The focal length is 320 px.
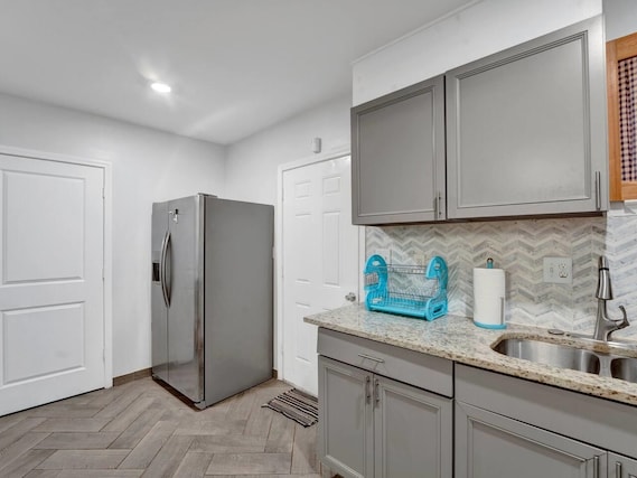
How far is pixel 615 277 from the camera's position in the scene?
1401 mm

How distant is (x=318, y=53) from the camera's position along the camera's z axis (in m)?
2.03

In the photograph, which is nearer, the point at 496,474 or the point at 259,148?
the point at 496,474

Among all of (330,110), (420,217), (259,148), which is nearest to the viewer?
(420,217)

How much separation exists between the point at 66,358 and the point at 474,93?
360cm

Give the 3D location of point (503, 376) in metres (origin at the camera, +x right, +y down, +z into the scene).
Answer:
(0.67, 0.50, 1.16)

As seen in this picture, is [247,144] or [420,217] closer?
[420,217]

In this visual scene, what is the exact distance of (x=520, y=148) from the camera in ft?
4.57

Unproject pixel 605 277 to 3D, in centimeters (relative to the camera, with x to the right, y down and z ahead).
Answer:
(121, 16, 134)

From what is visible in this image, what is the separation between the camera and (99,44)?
193 cm

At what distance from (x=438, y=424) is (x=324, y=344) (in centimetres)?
67

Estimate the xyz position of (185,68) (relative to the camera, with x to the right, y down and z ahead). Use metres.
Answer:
(-0.91, -1.16, 2.21)

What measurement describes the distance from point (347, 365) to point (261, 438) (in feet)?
3.59

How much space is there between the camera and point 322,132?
9.04ft

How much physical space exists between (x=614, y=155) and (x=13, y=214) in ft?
12.6

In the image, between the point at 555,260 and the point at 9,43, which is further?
the point at 9,43

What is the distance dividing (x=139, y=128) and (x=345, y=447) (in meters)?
3.32

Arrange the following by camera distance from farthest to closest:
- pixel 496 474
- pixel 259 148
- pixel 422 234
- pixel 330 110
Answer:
pixel 259 148 > pixel 330 110 > pixel 422 234 > pixel 496 474

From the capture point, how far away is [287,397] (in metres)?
2.82

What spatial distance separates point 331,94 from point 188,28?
1.15 m

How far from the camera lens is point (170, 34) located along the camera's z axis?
1.84 meters

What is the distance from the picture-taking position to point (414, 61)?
1831 mm

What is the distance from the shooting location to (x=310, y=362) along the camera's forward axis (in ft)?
9.47
